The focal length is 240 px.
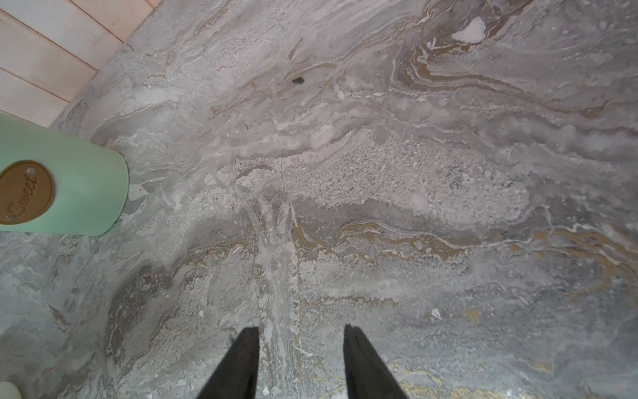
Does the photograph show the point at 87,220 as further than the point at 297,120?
Yes

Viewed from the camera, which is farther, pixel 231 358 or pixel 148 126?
pixel 148 126

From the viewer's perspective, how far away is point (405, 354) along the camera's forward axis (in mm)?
170

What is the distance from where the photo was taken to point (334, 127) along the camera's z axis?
0.216m

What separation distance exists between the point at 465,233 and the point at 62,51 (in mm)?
528

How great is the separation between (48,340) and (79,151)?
23.4cm

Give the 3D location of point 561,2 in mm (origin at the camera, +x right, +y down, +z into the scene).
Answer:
(168, -127, 181)

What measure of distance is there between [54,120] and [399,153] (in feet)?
1.752

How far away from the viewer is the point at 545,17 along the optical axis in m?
0.182

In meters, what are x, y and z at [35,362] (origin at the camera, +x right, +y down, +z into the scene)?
(-0.362, 0.195, 0.282)

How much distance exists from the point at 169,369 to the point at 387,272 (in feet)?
0.738

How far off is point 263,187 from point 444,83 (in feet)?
0.558

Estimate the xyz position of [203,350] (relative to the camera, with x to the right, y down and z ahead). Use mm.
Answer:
(-107, 131, 216)

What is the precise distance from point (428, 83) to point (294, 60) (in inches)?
4.99

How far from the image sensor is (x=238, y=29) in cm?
27.3

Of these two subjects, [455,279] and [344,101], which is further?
[344,101]

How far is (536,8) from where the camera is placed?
184mm

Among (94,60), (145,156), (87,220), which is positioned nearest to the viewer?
(87,220)

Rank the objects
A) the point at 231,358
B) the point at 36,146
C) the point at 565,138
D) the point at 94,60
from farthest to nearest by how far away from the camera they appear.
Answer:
the point at 94,60 → the point at 36,146 → the point at 565,138 → the point at 231,358

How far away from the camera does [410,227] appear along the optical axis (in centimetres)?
18.4

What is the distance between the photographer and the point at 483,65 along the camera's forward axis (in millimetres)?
188

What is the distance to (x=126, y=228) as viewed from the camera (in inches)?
10.72

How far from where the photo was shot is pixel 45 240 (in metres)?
0.319
